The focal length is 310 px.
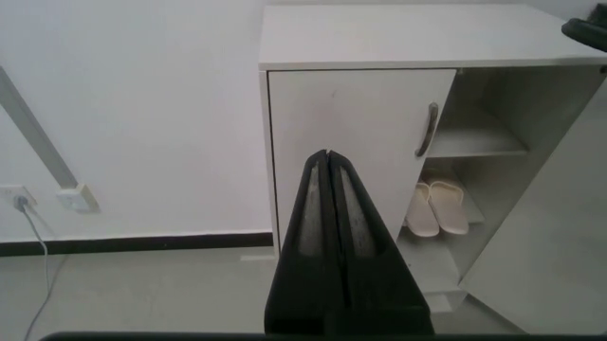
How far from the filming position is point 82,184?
844 millimetres

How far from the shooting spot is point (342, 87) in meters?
0.394

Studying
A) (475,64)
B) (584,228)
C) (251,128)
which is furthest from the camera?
(251,128)

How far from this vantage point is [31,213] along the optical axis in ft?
3.001

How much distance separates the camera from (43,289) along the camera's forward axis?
37.70 inches

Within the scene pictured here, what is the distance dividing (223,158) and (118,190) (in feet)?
1.070

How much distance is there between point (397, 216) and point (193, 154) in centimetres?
51.8

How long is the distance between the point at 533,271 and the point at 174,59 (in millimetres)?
871

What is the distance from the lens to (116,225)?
970 mm

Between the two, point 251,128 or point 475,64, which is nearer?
point 475,64

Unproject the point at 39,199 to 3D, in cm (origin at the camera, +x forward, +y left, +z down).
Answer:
(87.8, 74.1, 7.2)

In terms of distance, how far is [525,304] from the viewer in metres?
0.708

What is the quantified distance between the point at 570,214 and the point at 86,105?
3.258 feet

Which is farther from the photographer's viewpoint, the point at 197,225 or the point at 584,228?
the point at 197,225

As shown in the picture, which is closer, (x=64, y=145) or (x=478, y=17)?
(x=478, y=17)

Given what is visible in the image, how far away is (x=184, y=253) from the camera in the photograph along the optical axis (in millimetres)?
1038

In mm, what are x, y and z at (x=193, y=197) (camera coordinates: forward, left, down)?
(905, 315, 68)

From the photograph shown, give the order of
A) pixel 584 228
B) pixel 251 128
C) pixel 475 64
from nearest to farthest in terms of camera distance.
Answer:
pixel 475 64 → pixel 584 228 → pixel 251 128

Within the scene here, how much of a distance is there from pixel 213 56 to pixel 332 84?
1.162ft

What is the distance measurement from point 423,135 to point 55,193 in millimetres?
956

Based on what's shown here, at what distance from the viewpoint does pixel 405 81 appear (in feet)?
1.310

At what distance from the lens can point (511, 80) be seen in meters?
0.636

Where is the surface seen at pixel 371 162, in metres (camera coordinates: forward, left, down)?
(0.487, -0.108, -0.018)
